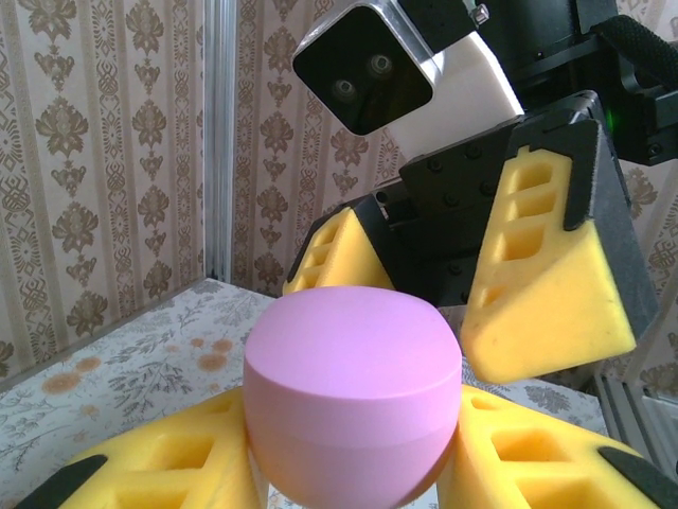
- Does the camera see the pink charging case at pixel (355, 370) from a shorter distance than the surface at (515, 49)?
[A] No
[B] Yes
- B
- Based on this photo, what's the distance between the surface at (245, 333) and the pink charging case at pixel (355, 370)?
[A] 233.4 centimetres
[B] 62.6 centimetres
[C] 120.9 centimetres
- B
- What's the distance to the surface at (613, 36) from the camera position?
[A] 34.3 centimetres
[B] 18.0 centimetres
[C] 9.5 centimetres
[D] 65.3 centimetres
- B
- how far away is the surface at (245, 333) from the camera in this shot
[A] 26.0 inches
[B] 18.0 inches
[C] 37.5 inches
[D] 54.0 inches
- A
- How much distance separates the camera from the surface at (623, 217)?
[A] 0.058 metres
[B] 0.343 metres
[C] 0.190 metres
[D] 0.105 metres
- D
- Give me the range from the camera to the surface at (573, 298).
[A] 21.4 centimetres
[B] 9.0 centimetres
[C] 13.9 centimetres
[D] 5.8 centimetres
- B
